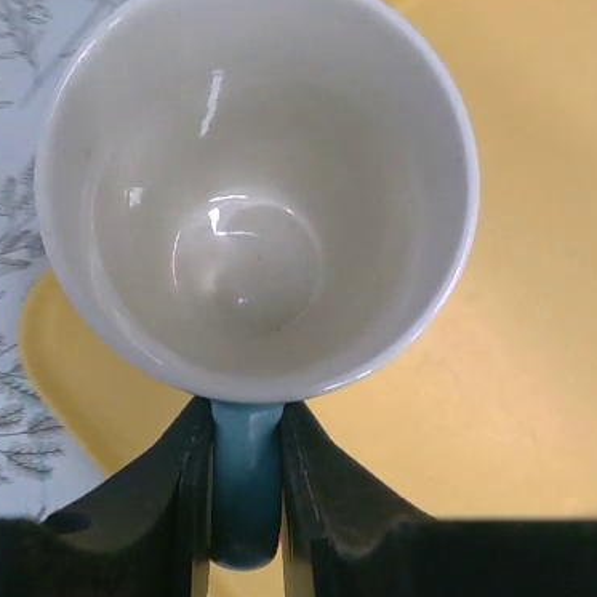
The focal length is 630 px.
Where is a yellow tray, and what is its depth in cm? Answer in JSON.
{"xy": [586, 378], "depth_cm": 23.5}
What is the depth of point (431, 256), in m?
0.113
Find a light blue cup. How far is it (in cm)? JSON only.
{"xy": [255, 178], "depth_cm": 14.5}
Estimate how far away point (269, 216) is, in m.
0.149
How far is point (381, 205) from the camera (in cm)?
13.0
